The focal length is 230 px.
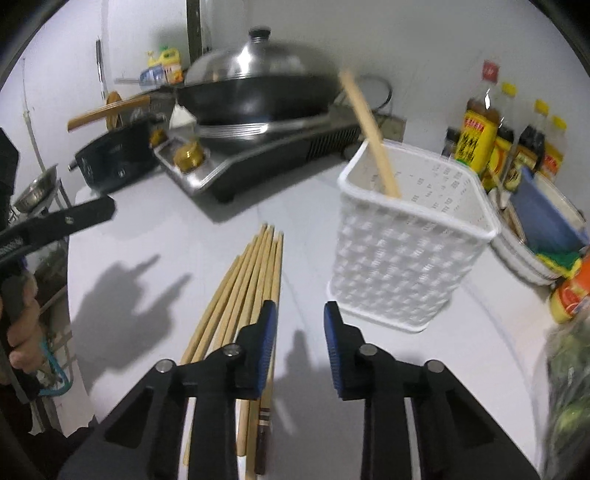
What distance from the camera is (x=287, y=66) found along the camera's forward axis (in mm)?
250

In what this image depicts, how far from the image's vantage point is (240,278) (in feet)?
0.703

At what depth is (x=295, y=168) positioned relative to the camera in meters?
0.382

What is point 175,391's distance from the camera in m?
0.057

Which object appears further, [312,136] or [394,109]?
[394,109]

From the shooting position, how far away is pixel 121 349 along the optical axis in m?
0.154

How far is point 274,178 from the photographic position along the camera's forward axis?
0.356 metres

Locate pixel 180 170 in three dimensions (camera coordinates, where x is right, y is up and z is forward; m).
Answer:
(-0.151, 0.097, 0.250)

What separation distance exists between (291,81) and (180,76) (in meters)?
0.842

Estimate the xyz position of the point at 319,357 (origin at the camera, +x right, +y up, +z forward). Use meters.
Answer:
(0.017, -0.087, 0.162)

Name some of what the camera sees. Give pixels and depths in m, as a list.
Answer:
- white perforated basket (409, 251): 0.120 m

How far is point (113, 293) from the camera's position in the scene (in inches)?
7.85

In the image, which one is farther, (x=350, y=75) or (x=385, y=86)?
(x=385, y=86)

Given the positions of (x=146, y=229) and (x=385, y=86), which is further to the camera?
(x=385, y=86)

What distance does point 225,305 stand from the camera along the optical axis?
7.77 inches

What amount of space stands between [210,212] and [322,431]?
0.945 feet

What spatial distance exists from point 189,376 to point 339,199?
0.287 m
